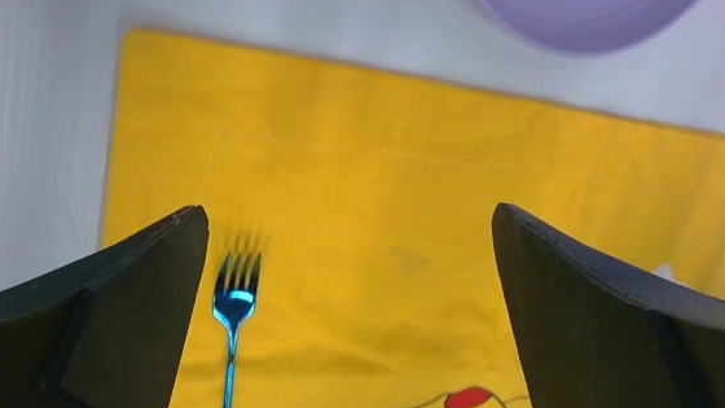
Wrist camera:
Input: Which side should the gripper move toward to increase its distance from the blue fork located at (236, 289)?
Output: right
Input: To get to the blue fork located at (236, 289) in this view, which way must the cloth located at (365, 178) slide, left or right?
Output: left
Input: Is 3 inches forward too short, in the sense that the gripper's fingertips would stop short of the blue fork located at (236, 289)? Write 1 for yes and 0 for no.
Output: 0
Input: Compared to the blue fork located at (236, 289), is the cloth located at (365, 178) down or up on screen?
Output: up
